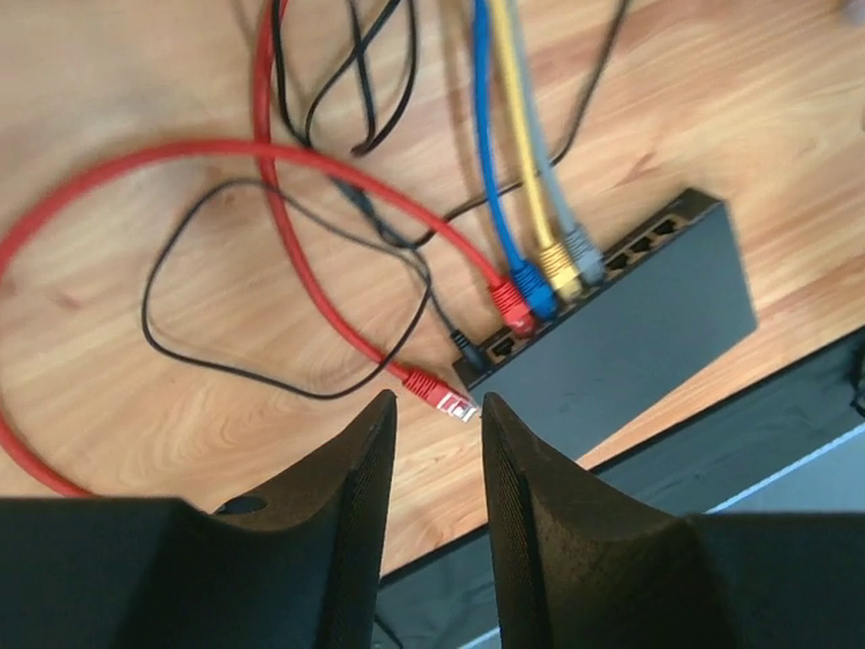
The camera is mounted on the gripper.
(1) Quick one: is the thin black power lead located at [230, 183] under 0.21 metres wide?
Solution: Yes.
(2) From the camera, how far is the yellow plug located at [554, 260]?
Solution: 0.25 metres, roughly.
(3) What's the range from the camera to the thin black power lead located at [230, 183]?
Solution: That's 0.20 metres.
